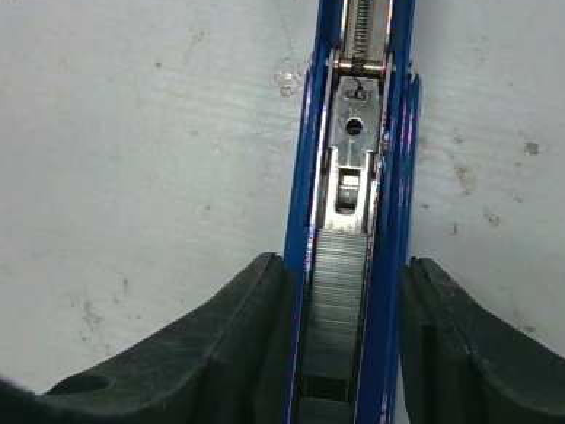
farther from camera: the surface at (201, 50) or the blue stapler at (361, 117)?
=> The surface at (201, 50).
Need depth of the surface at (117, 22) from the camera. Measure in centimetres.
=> 19.1 centimetres.
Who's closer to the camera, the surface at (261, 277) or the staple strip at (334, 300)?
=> The surface at (261, 277).
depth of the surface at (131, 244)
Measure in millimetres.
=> 189 millimetres.
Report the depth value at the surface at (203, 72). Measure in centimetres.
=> 18.6 centimetres.
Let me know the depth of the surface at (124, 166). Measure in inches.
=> 7.5 inches.
